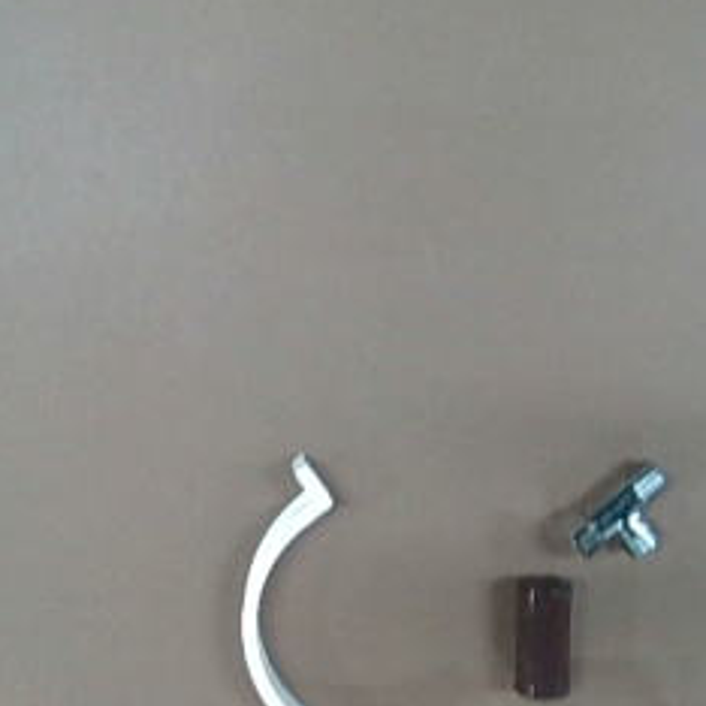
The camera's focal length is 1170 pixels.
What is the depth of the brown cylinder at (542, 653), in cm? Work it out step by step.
True span ≈ 6.3 cm
Edges: (541, 698), (545, 577)
Span in pixels = √((545 - 541)² + (698 - 577)²) = 121 px
Distance = focal length · true span / span in pixels = 1170 · 6.3 / 121 = 60.9 cm
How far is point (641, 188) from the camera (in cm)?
60.3
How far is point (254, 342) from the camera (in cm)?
60.7
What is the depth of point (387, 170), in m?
0.60
